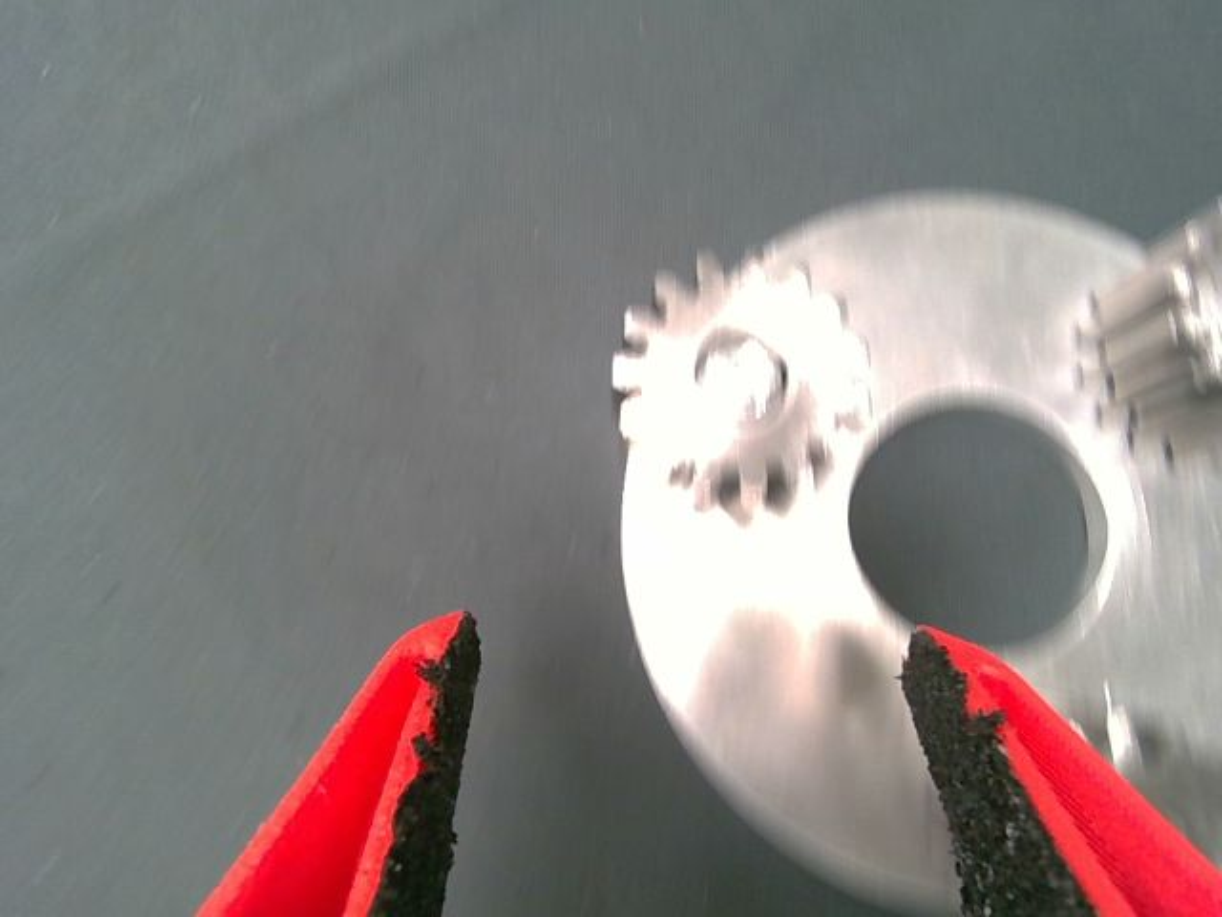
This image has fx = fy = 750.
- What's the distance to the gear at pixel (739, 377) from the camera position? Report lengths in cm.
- Approximately 12.1 cm.
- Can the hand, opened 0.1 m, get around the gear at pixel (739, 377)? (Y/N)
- Y.
